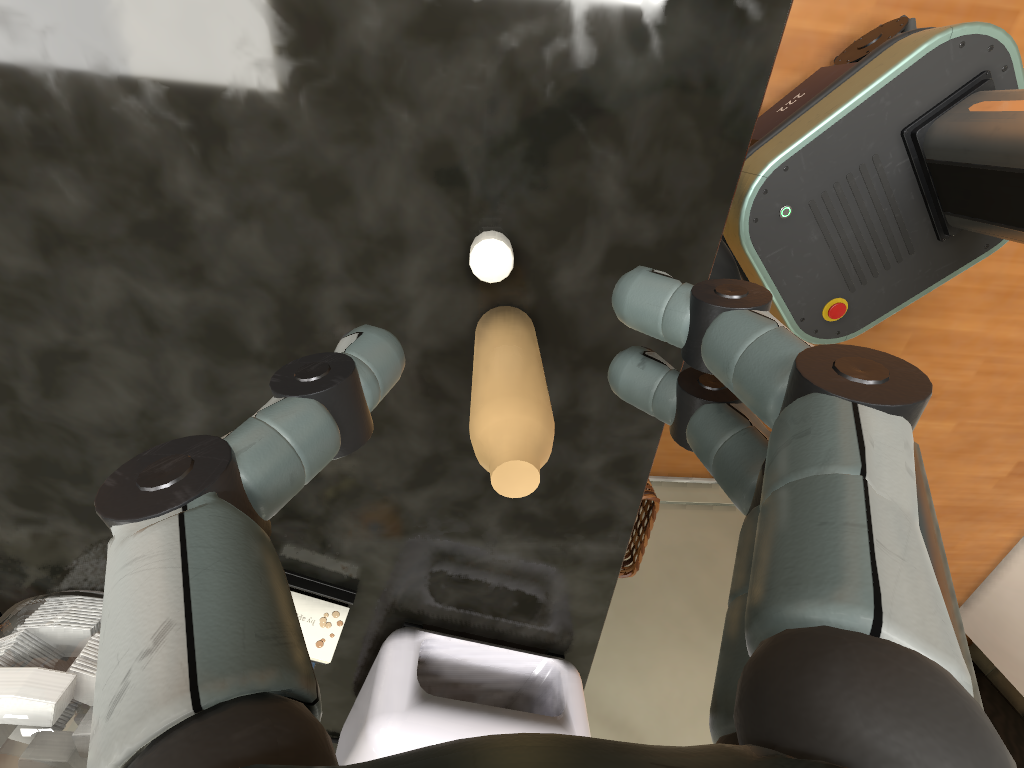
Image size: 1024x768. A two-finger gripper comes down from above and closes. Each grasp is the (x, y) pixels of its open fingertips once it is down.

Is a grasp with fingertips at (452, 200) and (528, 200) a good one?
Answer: No

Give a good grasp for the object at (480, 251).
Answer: [[454, 253], [526, 253]]

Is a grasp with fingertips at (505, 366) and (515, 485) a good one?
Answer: Yes

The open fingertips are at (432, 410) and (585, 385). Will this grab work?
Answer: No

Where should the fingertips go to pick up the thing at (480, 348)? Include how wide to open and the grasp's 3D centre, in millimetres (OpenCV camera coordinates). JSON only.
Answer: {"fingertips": [[456, 427], [569, 433]], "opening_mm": 56, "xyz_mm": [1, 23, 231]}

